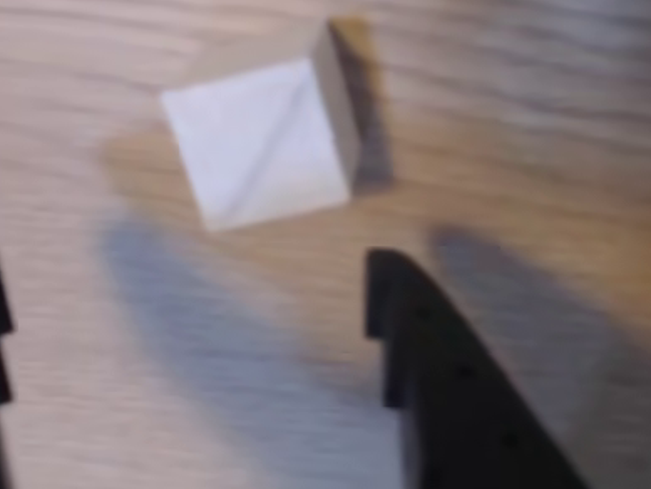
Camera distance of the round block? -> No round block in this image
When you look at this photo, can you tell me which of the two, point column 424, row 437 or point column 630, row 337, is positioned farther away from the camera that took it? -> Point column 630, row 337
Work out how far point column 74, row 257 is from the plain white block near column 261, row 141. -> 6.6 cm
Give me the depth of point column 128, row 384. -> 18.2 cm
